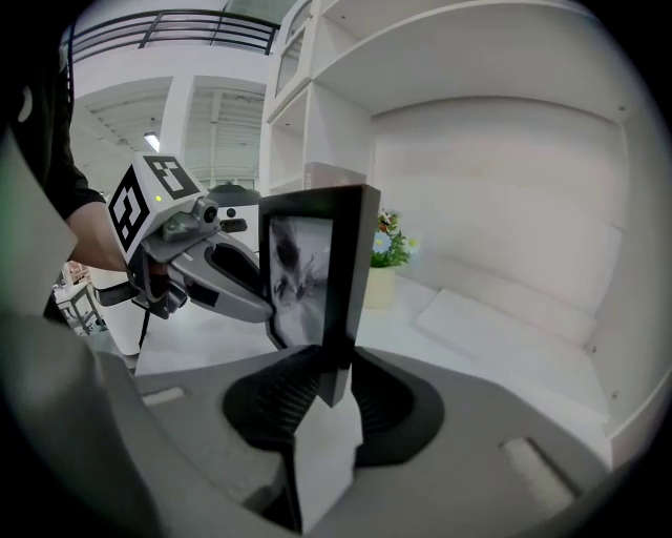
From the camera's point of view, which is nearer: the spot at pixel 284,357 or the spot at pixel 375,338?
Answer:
the spot at pixel 284,357
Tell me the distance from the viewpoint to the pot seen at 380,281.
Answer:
0.279 metres
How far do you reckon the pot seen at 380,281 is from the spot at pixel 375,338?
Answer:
0.102 metres
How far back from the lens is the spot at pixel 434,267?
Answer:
0.386 metres
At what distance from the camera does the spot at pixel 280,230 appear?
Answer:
0.118 metres
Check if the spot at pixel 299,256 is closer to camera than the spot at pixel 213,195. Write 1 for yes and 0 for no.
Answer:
1
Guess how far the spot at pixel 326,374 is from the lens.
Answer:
0.109 metres
